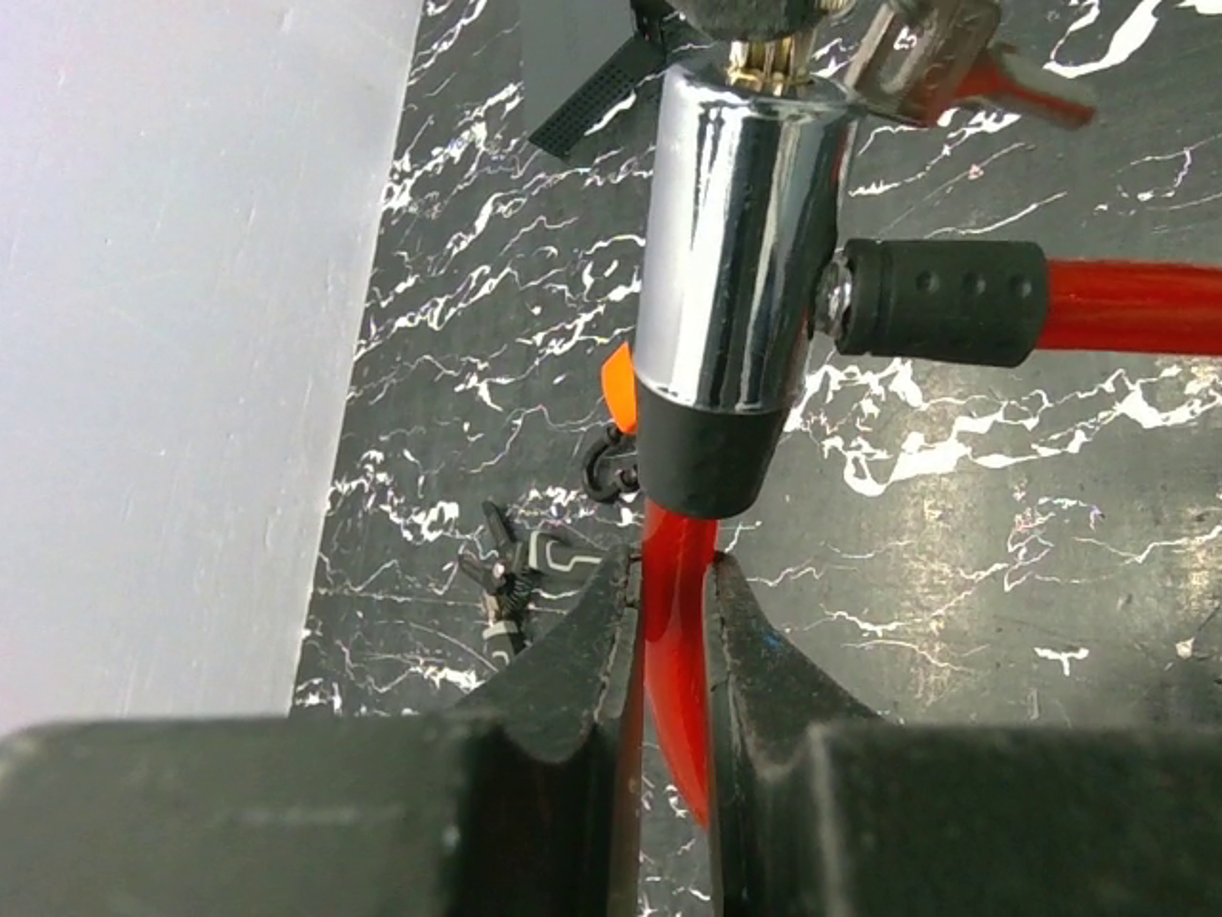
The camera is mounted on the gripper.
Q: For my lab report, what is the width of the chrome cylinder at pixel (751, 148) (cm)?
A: 2.4
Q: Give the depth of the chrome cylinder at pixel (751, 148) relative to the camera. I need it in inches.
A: 3.8
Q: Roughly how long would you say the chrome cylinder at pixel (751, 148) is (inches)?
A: 1.6
